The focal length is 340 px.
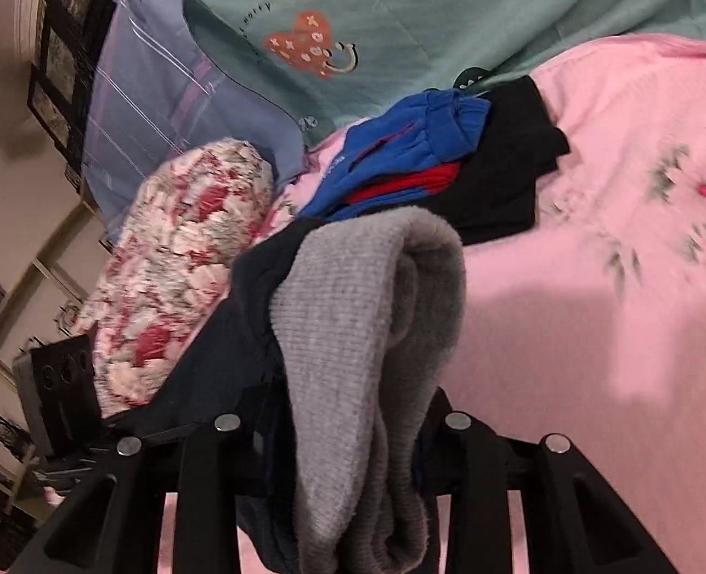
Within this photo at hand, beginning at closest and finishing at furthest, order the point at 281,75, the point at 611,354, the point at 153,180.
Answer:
the point at 611,354 → the point at 281,75 → the point at 153,180

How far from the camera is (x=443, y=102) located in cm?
29.3

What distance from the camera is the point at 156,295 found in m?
0.486

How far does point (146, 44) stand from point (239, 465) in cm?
82.4

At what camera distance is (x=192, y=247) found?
1.711 ft

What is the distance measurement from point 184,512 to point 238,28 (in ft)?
2.106

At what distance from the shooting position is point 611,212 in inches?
7.37

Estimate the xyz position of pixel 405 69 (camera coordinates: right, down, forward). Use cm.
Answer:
(8.0, -32.3, 42.4)

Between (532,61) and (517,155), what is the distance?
0.208 meters

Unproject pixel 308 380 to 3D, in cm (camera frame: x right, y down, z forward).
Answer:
(-1.1, 2.2, 7.8)

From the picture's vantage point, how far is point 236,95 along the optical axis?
1.744ft

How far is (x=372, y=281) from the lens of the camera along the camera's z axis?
0.071 m

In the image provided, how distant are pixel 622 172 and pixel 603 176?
0.019 meters

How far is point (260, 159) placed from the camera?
591 millimetres

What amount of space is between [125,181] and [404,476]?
139.1 centimetres

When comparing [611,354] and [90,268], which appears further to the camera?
[90,268]

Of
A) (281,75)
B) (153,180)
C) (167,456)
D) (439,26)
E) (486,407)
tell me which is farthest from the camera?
(153,180)

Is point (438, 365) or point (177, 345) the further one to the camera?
point (177, 345)

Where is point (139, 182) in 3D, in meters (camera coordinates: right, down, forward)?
(-0.779, -0.375, 1.006)

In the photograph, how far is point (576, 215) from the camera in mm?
208

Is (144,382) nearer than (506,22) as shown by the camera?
No

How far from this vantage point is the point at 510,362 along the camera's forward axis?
0.188 m

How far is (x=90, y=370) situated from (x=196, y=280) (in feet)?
1.056
